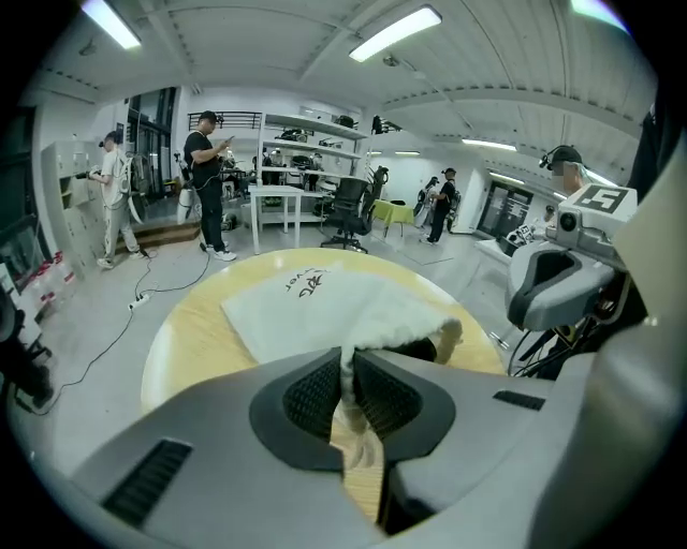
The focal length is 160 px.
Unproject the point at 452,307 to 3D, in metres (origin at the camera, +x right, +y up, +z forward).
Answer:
(0.260, -0.086, 0.345)

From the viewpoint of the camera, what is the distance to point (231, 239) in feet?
7.08

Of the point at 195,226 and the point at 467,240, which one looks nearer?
the point at 195,226

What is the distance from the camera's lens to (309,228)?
3.01 metres

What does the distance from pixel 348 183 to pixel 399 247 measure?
59.84 inches

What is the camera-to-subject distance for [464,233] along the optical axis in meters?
5.79

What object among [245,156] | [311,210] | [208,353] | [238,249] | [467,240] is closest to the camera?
[208,353]

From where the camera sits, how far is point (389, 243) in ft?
10.10

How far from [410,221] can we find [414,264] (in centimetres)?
135.2

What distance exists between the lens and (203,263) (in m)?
1.56

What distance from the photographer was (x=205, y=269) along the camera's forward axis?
58.13 inches

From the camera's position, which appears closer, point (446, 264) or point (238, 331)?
point (238, 331)

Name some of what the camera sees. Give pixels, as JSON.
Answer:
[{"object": "bag", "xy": [322, 306]}]

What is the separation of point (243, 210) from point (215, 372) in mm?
3111

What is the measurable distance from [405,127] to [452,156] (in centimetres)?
237.4

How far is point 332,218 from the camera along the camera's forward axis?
6.455ft

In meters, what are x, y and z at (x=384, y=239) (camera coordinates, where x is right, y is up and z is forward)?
(0.828, 0.657, 3.240)

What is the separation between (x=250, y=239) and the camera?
2247mm
